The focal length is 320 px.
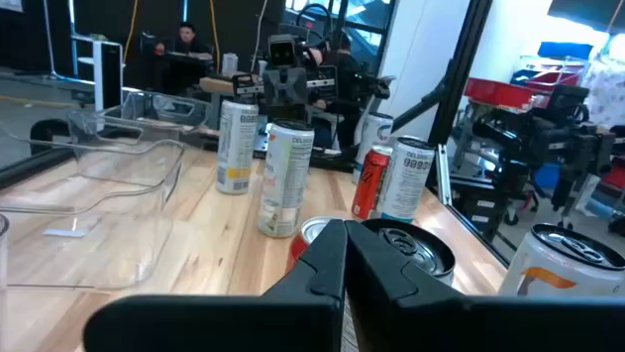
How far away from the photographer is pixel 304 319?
0.035 metres

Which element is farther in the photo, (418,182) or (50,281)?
(418,182)

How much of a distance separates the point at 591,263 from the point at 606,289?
0.056 feet

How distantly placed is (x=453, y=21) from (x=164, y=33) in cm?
281.1

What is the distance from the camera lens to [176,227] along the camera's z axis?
362 millimetres

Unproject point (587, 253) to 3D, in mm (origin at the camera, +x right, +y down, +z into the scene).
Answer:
(187, 52, 214)

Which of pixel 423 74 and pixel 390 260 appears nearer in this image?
pixel 390 260

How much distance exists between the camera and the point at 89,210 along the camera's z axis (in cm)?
35.6

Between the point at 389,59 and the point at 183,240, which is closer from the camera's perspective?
the point at 183,240

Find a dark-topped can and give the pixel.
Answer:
[415,249]

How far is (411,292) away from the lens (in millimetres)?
61

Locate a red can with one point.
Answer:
[313, 234]

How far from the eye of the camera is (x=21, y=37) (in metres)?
3.584

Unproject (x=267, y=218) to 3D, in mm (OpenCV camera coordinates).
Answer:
(-54, 52, 389)

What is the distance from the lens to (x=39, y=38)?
3.600 metres

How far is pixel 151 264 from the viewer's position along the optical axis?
303 mm

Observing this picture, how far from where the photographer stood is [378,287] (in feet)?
0.211

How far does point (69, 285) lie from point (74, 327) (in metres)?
0.047

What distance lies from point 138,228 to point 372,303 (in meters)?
0.344
